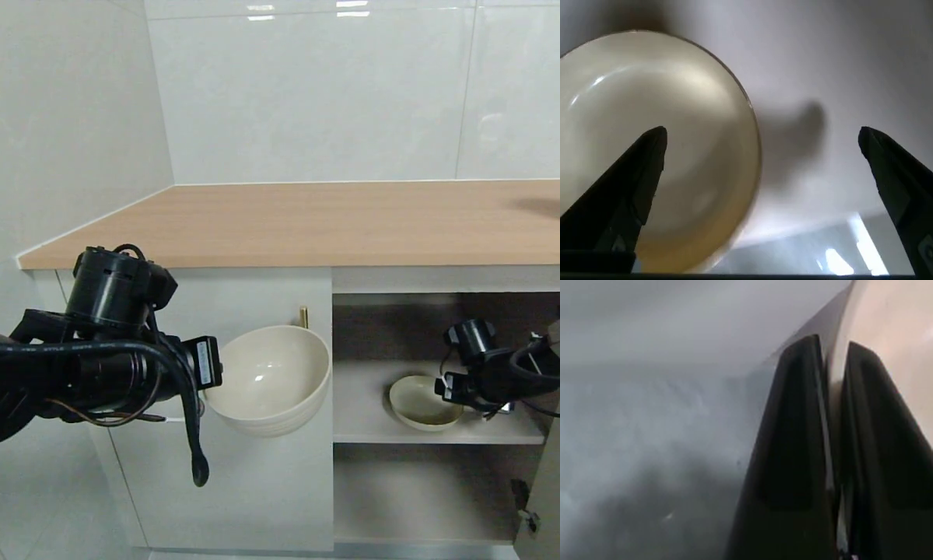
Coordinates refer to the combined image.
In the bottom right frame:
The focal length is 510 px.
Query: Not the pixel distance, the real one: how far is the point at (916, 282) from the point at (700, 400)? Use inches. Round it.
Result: 26 inches
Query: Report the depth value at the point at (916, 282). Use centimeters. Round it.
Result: 15 centimeters
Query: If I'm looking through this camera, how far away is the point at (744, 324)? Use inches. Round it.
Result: 19 inches
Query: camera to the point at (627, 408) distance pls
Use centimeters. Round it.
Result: 77 centimeters
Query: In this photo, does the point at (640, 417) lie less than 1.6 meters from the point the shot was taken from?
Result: yep
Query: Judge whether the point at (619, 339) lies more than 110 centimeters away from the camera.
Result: nope
